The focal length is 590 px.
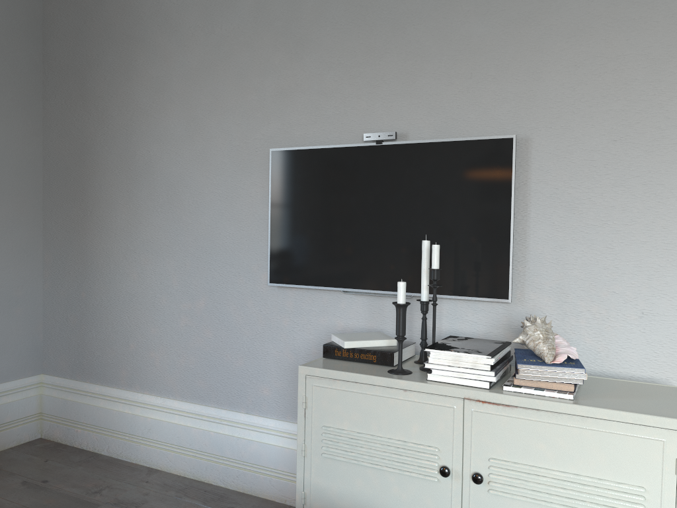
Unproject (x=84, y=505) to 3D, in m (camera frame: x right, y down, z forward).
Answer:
(-1.11, 1.11, 2.56)

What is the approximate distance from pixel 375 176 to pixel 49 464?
2226mm

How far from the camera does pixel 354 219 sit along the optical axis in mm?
2418

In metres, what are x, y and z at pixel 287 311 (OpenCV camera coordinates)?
(-0.23, 0.28, 2.62)

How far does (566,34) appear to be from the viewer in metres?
2.06

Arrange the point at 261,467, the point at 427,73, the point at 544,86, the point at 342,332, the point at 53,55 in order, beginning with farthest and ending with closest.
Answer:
the point at 53,55 → the point at 261,467 → the point at 342,332 → the point at 427,73 → the point at 544,86

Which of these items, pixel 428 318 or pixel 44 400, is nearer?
pixel 428 318

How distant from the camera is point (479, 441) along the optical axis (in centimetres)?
171

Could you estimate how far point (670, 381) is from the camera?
194cm

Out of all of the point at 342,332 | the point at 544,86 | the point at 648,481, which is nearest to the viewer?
the point at 648,481

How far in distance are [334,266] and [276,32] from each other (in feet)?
3.56

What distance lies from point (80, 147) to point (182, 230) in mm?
855

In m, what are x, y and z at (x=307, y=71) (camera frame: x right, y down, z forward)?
(-0.13, -0.78, 2.54)

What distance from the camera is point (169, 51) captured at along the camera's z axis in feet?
9.52

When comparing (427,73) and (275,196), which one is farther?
(275,196)

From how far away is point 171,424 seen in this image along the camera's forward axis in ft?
9.51

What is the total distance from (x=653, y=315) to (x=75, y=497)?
2499 mm

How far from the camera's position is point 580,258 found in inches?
81.0

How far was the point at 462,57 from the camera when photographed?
2234 millimetres

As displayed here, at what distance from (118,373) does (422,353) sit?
1.83 metres

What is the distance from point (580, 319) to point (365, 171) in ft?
3.24

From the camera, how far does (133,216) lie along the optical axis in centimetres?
304

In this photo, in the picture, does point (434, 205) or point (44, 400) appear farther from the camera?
point (44, 400)
